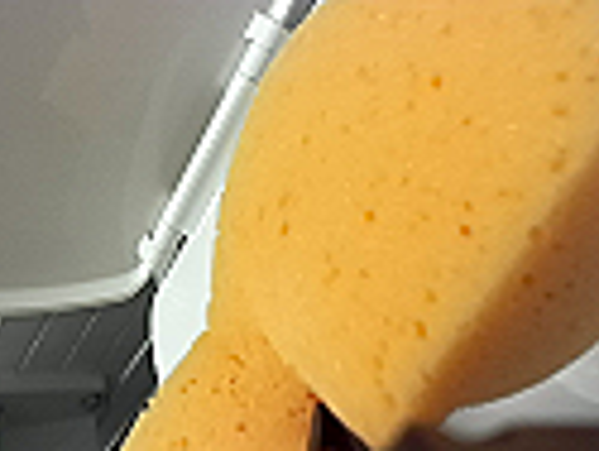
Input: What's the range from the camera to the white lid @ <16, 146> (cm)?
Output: 26.8
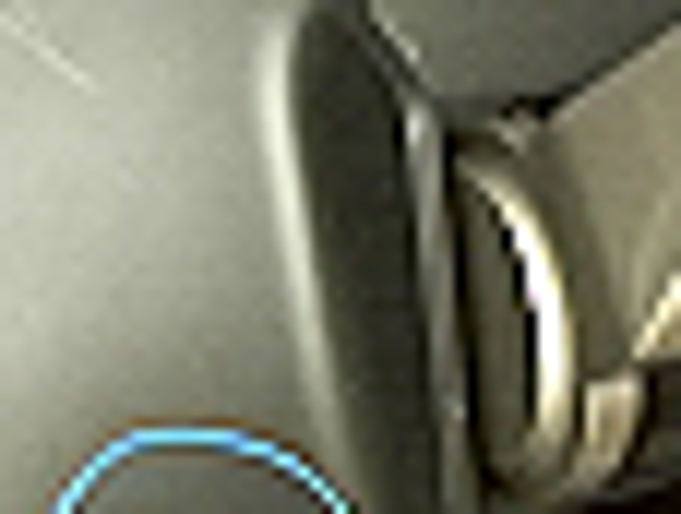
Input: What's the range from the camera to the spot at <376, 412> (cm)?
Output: 35.9
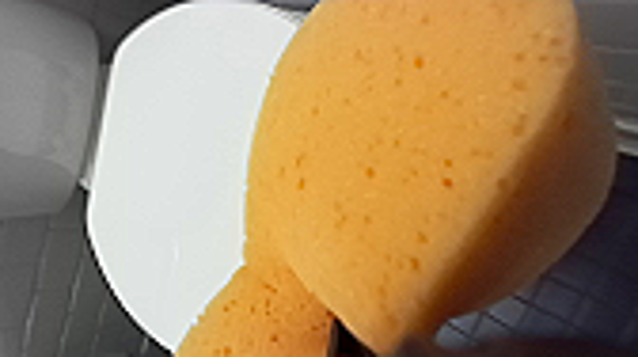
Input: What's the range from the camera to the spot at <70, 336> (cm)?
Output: 83.4
